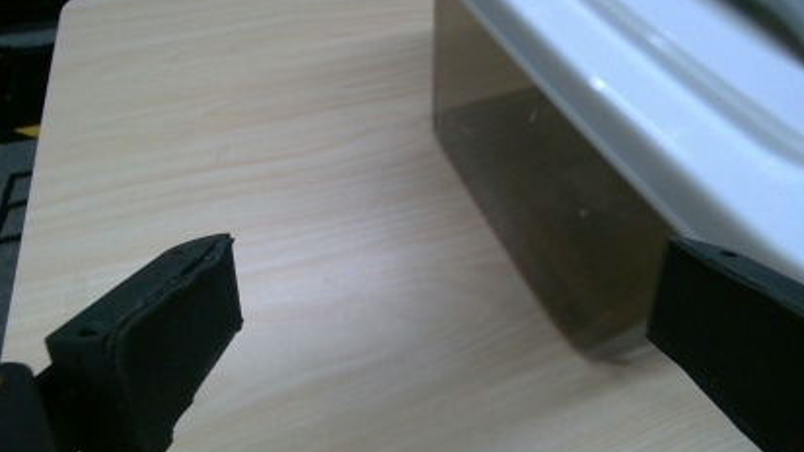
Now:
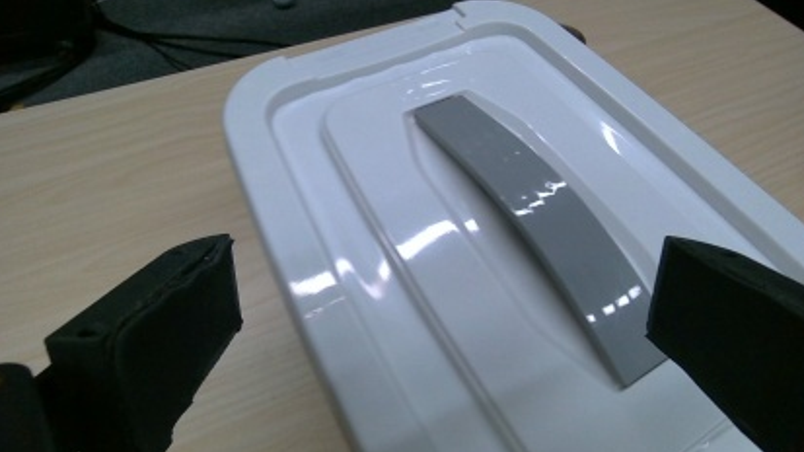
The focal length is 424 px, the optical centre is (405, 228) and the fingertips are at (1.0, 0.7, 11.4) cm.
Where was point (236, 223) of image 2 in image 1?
[352, 88]
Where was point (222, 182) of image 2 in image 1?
[344, 54]
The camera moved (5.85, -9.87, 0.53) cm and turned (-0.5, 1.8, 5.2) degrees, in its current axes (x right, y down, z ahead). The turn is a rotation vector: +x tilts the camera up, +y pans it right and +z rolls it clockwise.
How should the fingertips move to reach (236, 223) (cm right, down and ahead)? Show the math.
Same point in image 1: (352, 88)
Lens distortion: small
With the camera's turn undone = (352, 88) rotated by (0.5, -1.8, -5.2) degrees = (325, 89)
Shift in y = 89 - 223 = -134 px
Pixels from centre = 89 - 228 = -139 px
Depth = (focal length × move down - pixels from centre × move ahead) / shift = (424 × (-9.87) - (-139) × 0.53) / (-134) = (-4184.88 - (-73.67)) / (-134) = -4111.21 / (-134) = 30.7 cm
Right of the camera = (x - centre x) × depth / focal length = (236 - 405) × 30.7 / 424 = -12.2 cm
Down from the camera = (y - centre y) × depth / focal length = (223 - 228) × 30.7 / 424 = -0.4 cm
Offset = (right, down, depth) - fingertips = (-12.2, -0.4, 30.7) - (1.0, 0.7, 11.4) = (-13.2, -1.1, 19.3) cm
Between the fingers? no
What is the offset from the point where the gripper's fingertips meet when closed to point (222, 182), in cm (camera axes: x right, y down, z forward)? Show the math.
Same point in image 1: (344, 54)
Lens distortion: small
With the camera's turn undone = (344, 54) rotated by (0.5, -1.8, -5.2) degrees = (314, 56)
Shift in y = 56 - 182 = -126 px
Pixels from centre = 56 - 228 = -172 px
Depth = (focal length × move down - pixels from centre × move ahead) / shift = (424 × (-9.87) - (-172) × 0.53) / (-126) = (-4184.88 - (-91.16)) / (-126) = -4093.72 / (-126) = 32.5 cm
Right of the camera = (x - centre x) × depth / focal length = (222 - 405) × 32.5 / 424 = -14.0 cm
Down from the camera = (y - centre y) × depth / focal length = (182 - 228) × 32.5 / 424 = -3.5 cm
Offset = (right, down, depth) - fingertips = (-14.0, -3.5, 32.5) - (1.0, 0.7, 11.4) = (-15.0, -4.2, 21.1) cm
Between the fingers? no
